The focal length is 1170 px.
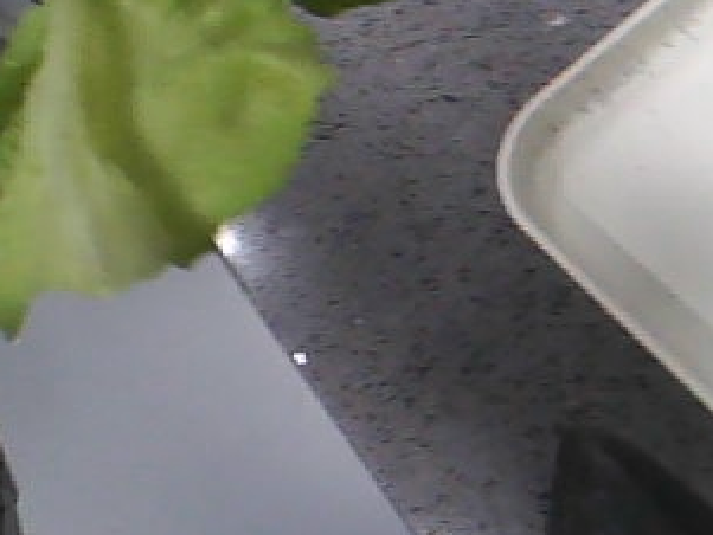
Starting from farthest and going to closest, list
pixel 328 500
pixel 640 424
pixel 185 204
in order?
1. pixel 328 500
2. pixel 640 424
3. pixel 185 204

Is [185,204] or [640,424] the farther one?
[640,424]

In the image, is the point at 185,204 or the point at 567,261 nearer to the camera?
the point at 185,204

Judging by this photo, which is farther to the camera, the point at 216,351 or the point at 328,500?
the point at 216,351

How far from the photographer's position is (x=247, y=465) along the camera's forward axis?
129.7 centimetres

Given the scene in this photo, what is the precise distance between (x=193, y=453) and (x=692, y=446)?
1055 millimetres

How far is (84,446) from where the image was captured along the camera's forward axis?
1.385m

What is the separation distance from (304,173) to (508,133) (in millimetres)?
71

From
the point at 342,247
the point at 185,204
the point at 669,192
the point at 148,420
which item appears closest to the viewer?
the point at 185,204

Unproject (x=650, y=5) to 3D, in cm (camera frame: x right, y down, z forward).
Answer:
(9.3, -8.4, 37.9)

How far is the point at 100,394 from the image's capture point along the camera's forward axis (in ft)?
4.642

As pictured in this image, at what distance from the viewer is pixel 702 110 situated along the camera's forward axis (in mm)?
359

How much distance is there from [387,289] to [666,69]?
0.362 ft

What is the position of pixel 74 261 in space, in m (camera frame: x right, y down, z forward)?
(-0.037, -0.001, 0.153)

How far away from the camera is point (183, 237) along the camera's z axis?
0.494 ft

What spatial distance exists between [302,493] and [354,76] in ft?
2.923

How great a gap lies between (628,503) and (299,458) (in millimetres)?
1197

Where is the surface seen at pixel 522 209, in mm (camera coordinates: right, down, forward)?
(50, -18, 361)

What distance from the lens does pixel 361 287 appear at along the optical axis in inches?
14.84

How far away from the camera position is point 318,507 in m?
1.243

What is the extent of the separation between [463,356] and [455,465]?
0.034 meters

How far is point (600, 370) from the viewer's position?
0.333 metres

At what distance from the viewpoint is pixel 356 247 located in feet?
1.266
